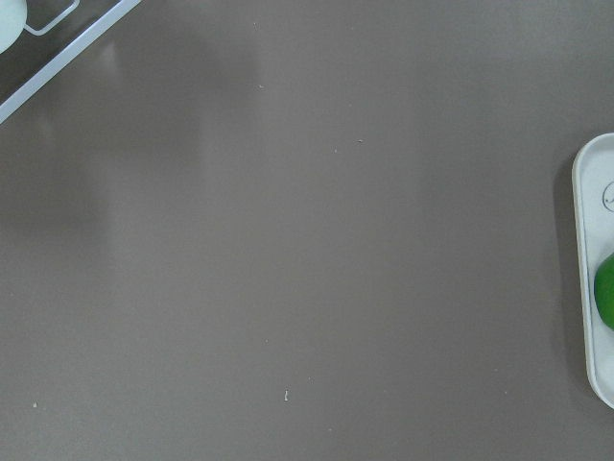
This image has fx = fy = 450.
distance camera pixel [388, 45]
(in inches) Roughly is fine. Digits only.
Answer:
14
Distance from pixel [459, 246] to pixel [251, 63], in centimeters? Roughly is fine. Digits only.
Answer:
22
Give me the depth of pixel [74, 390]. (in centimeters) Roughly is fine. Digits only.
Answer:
33
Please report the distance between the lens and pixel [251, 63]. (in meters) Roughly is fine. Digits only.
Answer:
0.36
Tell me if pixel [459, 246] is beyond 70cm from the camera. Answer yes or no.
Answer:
no
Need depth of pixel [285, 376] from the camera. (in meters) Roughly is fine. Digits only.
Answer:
0.34
